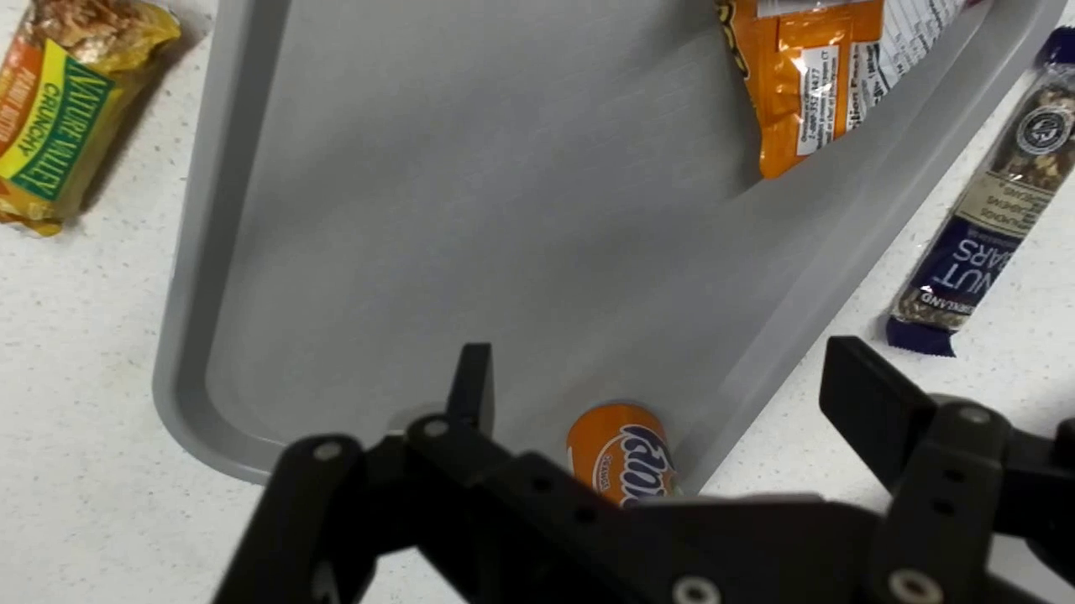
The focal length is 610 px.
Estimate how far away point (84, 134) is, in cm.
24.8
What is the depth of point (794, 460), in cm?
38.2
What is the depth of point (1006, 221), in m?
0.287
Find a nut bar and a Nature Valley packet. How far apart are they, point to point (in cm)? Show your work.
Nut bar: at (984, 214), depth ≈ 28.9 cm
Nature Valley packet: at (63, 127), depth ≈ 24.4 cm
Gap across the image ≈ 40.0 cm
Depth gap = 28.9 − 24.4 = 4.5 cm
Distance = √(gap across the image² + depth gap²) = √(40.0² + 4.5²) = 40.3 cm
